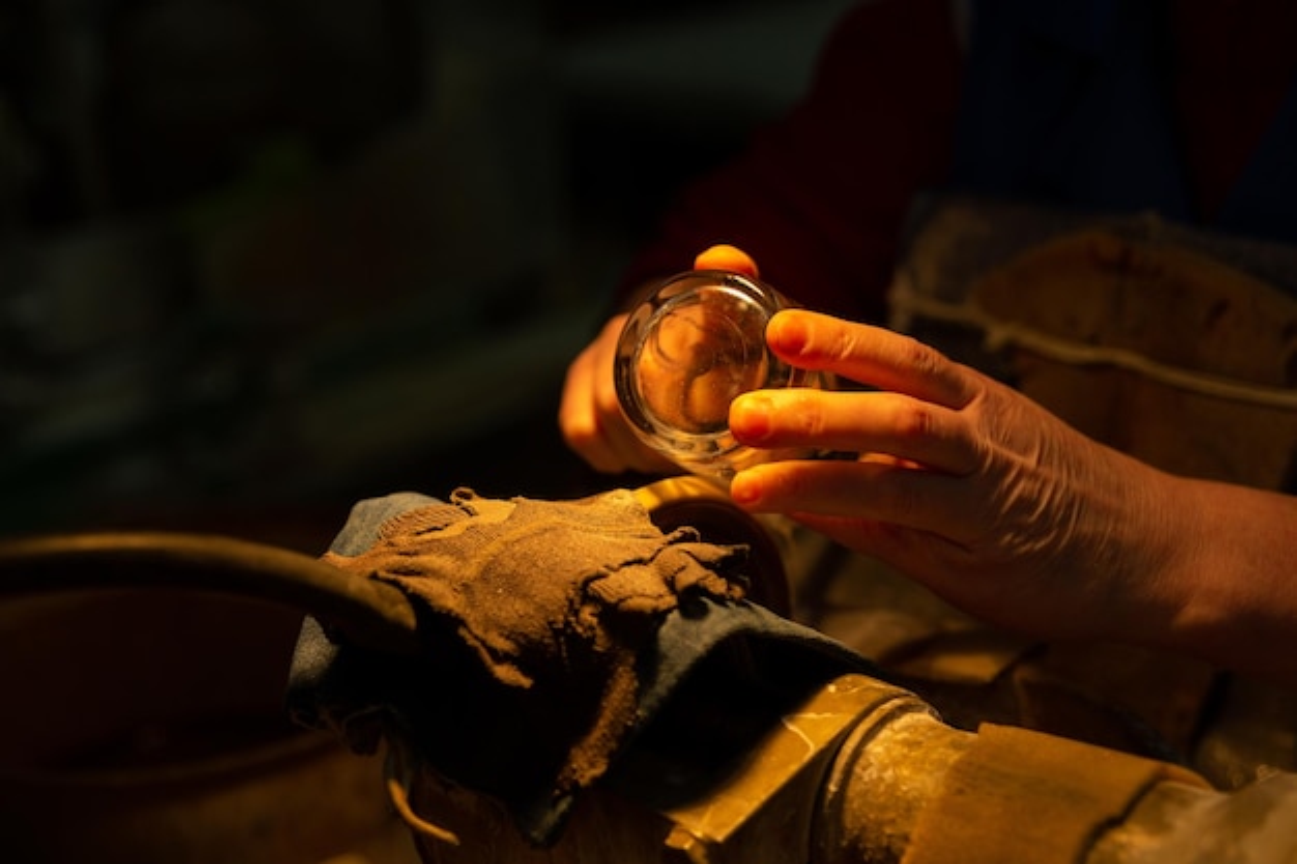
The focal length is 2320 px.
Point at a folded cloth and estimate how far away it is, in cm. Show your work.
Position in the image: (537, 639)
Endpoints: (293, 664), (856, 655)
Size in the image = √((856 - 293)² + (664 - 655)²) = 563 px
Actual size ≈ 18.6 cm
Distance = focal length × actual size / size in the image = 2320 × 18.6 / 563 = 76.6 cm
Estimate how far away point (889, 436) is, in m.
0.846
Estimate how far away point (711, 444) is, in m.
0.899
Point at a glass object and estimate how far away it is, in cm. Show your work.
Position in the image: (701, 367)
Endpoints: (686, 469), (715, 270)
Size in the image = √((715 - 686)² + (469 - 270)²) = 201 px
Actual size ≈ 7.9 cm
Distance = focal length × actual size / size in the image = 2320 × 7.9 / 201 = 91.2 cm
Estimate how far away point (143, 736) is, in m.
1.172
